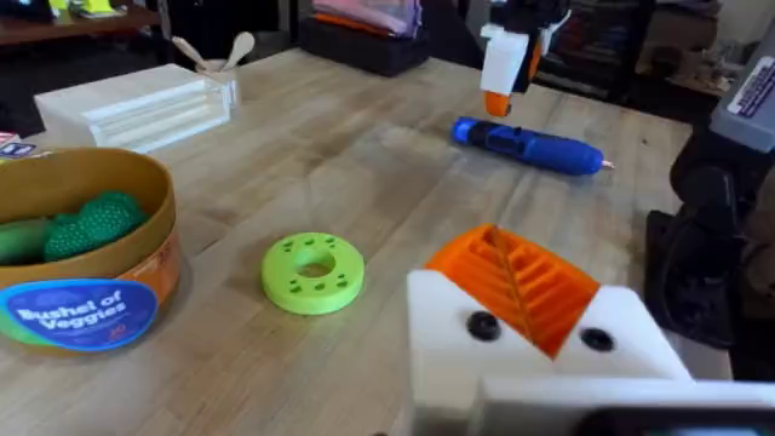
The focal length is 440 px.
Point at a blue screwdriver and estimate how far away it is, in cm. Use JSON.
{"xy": [528, 141], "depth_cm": 60.0}
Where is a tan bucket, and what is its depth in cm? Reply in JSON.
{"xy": [85, 308], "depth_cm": 27.3}
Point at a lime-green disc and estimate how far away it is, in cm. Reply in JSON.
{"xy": [314, 271], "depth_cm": 39.4}
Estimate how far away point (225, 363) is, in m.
0.318
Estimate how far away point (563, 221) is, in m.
0.517
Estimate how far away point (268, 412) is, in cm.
29.2
